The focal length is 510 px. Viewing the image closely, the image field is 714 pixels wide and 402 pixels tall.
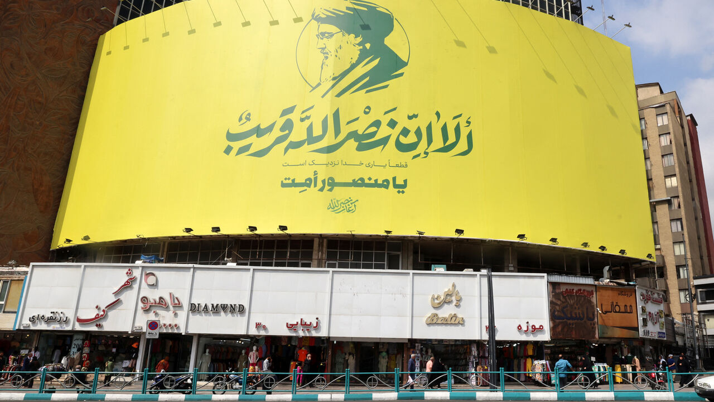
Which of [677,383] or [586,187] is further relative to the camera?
[586,187]

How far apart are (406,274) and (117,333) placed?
45.6 ft

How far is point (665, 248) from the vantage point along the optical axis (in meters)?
50.2

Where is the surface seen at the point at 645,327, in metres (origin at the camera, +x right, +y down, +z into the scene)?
(14.47, 6.35, 25.66)

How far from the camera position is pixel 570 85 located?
32156 millimetres

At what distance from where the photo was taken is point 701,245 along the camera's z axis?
55969 mm

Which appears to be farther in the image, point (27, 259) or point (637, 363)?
point (27, 259)

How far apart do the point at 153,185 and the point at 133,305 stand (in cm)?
885

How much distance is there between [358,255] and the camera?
91.0ft

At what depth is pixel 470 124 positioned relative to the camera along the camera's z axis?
2927 centimetres

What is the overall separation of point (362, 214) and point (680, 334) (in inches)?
1008

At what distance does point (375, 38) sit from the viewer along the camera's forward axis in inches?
1202

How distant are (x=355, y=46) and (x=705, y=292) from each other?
41.7 meters

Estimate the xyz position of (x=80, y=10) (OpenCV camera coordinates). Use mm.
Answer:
(-20060, -13757, 37000)

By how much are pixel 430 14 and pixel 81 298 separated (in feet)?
81.6

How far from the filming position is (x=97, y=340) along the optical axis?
24.7m

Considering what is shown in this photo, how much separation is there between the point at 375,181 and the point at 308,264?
19.2 ft

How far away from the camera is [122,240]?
2972 cm

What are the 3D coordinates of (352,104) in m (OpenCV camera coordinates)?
(-0.24, -5.51, 29.06)

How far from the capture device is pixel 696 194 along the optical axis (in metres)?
58.8

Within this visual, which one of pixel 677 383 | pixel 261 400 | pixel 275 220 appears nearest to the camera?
pixel 261 400

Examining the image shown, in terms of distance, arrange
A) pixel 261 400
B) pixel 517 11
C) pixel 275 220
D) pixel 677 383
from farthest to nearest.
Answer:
1. pixel 517 11
2. pixel 275 220
3. pixel 677 383
4. pixel 261 400

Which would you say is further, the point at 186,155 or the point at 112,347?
the point at 186,155
